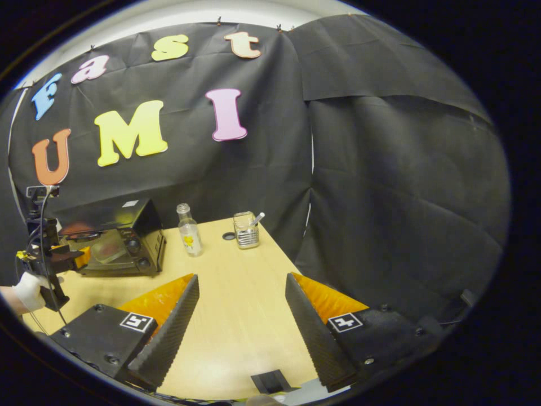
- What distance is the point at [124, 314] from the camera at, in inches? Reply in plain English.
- About 2.0 inches.
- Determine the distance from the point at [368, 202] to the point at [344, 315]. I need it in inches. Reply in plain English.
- approx 29.5 inches
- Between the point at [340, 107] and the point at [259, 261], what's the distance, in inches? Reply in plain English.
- I get 31.4 inches.
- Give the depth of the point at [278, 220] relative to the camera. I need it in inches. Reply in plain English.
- 40.4 inches, roughly.
